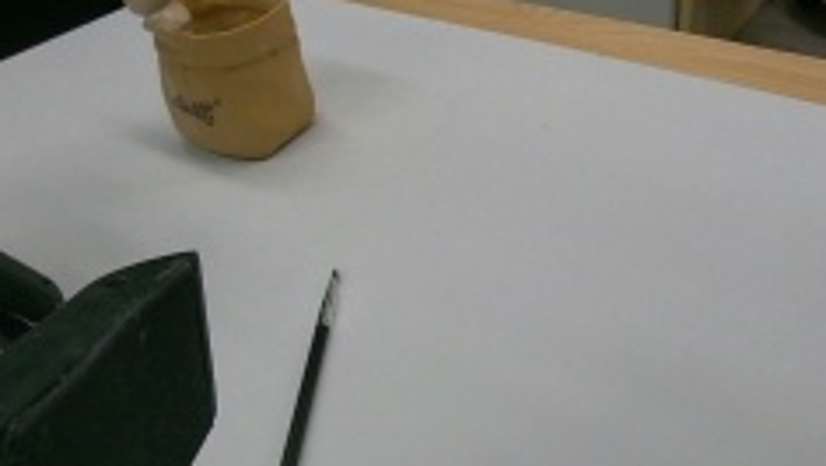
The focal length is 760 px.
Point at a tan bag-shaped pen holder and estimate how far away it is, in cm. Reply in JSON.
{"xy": [239, 89], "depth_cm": 40.0}
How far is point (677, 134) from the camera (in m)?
0.411
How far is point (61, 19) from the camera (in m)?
1.094
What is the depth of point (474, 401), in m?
0.281
